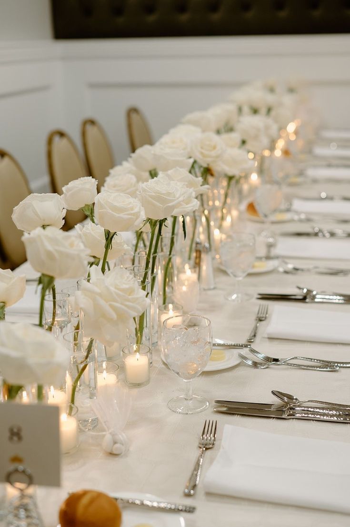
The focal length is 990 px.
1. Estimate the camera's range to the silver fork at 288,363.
That's 181.1 centimetres.
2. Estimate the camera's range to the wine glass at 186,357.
That's 161.5 centimetres.
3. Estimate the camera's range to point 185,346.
That's 162.7 centimetres.
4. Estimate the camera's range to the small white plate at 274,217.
That's 290.3 centimetres.
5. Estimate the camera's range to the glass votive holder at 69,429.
That's 151.8 centimetres.
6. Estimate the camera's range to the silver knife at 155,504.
That's 140.1 centimetres.
